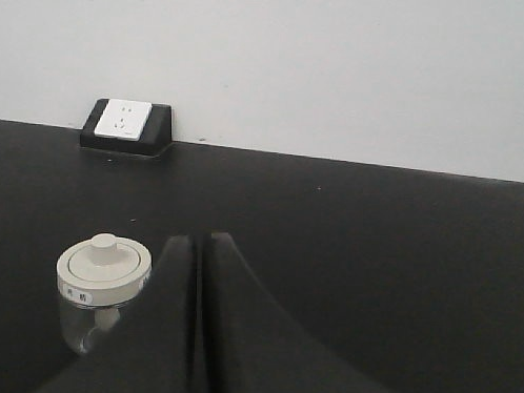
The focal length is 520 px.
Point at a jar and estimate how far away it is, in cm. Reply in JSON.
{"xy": [104, 270], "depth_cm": 43.8}
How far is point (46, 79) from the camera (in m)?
1.03
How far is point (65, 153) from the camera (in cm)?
91.4
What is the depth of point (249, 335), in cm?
7.7
